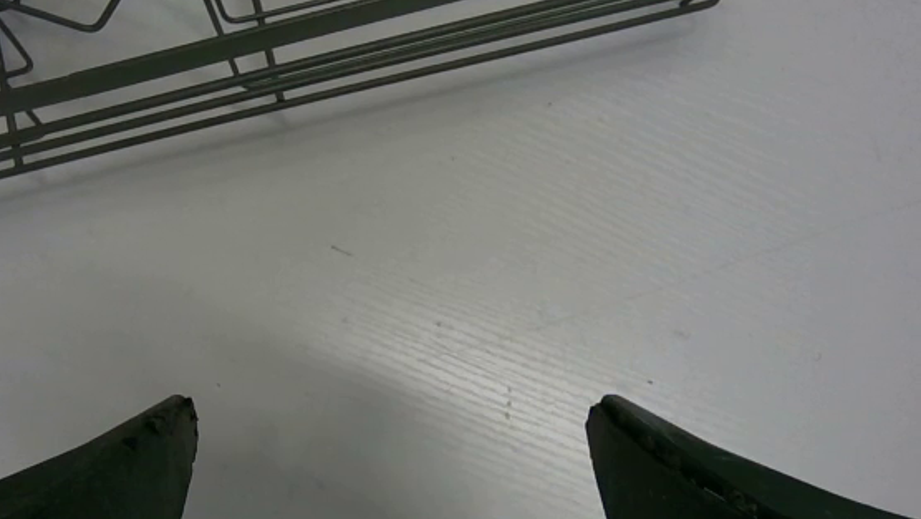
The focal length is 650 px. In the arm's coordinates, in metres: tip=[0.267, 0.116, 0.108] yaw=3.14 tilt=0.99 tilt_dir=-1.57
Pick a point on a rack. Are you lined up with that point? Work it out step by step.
Rack: at (294, 38)
Spot straight below the gripper: (394, 409)
Error right in the image: about -0.027 m
Error up in the image: about 0.104 m
Image right, in the arm's axes = (cos(yaw), sin(yaw)) = (cos(3.14), sin(3.14)) = (-1.000, 0.002)
Image up, in the arm's axes = (-sin(yaw), cos(yaw)) = (-0.002, -1.000)
Move = error right * image right + error up * image up = -0.027 * (-1.000, 0.002) + 0.104 * (-0.002, -1.000) = (0.027, -0.104) m
Target = tip + move = (0.267, 0.116) + (0.027, -0.104) = (0.294, 0.012) m
Length of the move = sqrt(0.027^2 + (-0.104)^2) = 0.107 m
Lined up (within 0.02 m)? 0.107 >= 0.02, so no
